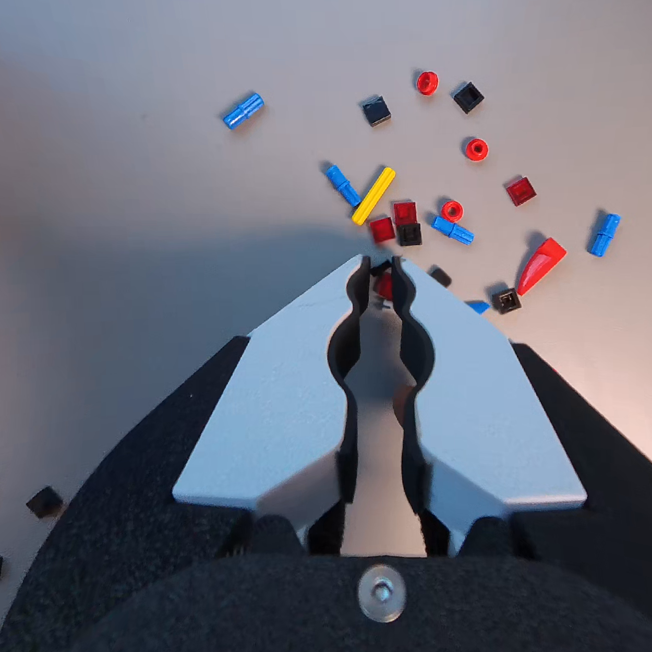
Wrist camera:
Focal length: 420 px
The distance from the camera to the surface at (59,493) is 17.6 cm.
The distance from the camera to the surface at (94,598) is 6.0 cm.
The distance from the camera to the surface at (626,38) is 13.4 cm.
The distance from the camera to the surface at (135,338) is 16.7 cm.
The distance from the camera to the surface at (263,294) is 16.0 cm.
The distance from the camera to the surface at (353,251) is 15.4 cm.
